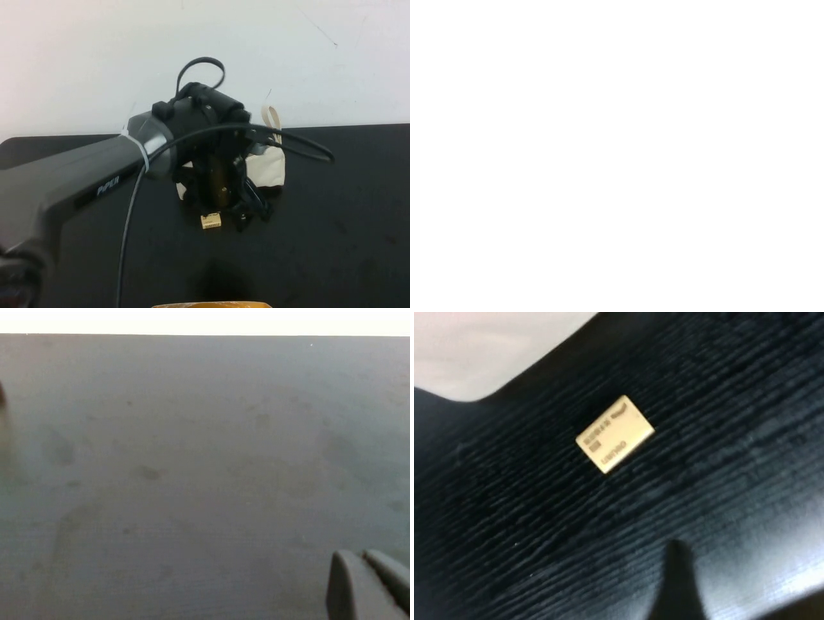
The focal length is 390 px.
Operator: What's the z-distance of pixel x=606, y=549 from the camera?
Robot: 19.7 cm
Operator: Is the separation between pixel x=602, y=487 and the camera under 10 cm?
Robot: no
Operator: Would pixel x=573, y=568 be more than 28 cm from the camera in this shot?
Robot: no
Operator: Give the depth of pixel x=725, y=424 relative to the camera.
Robot: 18.2 cm
Operator: Depth of pixel x=638, y=567 from the viewer?
Robot: 19.8 cm
